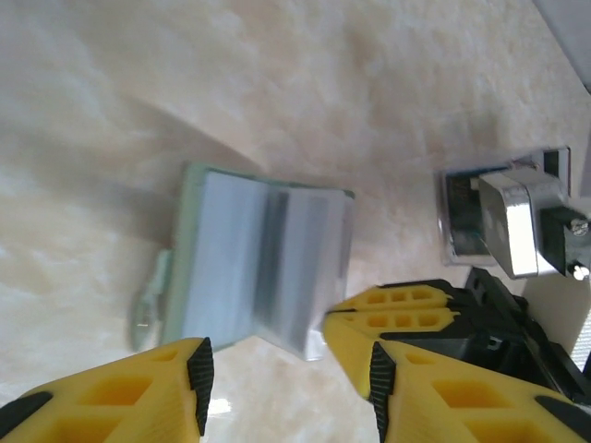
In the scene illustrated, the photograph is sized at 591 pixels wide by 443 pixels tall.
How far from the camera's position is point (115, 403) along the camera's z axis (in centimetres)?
7.1

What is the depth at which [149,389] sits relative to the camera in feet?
0.215

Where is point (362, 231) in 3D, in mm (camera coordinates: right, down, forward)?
(61, 5, 303)

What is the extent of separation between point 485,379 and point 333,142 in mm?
225

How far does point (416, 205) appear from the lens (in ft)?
1.138

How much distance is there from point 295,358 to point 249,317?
3.05 inches

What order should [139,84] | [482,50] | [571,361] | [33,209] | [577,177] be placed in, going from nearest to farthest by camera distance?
1. [571,361]
2. [33,209]
3. [139,84]
4. [482,50]
5. [577,177]

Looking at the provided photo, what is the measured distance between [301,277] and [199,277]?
55 millimetres

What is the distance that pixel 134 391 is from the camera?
0.071 meters

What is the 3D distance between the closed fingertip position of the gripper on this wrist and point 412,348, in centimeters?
3.0

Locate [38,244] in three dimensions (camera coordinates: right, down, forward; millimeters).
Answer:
(-116, 9, 166)

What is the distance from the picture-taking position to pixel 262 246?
215mm

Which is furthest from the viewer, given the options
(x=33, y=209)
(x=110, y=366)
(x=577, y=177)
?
(x=577, y=177)

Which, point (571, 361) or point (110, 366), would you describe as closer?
point (110, 366)

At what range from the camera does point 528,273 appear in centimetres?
15.1

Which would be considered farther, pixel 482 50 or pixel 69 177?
pixel 482 50

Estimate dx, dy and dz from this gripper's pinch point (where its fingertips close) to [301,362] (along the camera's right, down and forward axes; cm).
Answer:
(0.8, 7.0, 18.0)

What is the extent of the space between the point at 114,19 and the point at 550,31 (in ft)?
1.956

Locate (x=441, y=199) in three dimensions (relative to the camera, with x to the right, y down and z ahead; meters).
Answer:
(0.154, -0.025, 0.367)

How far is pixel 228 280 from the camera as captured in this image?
197mm

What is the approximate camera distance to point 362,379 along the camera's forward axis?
0.169m

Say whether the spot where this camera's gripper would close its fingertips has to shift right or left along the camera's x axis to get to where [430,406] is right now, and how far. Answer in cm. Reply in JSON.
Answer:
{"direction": "right", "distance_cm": 2.3}

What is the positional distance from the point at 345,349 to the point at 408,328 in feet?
0.107

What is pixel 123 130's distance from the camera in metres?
0.185

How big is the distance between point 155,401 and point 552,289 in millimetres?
178

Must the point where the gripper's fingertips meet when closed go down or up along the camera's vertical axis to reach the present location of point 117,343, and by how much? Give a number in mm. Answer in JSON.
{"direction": "down", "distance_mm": 29}

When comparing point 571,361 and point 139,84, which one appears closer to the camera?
point 571,361
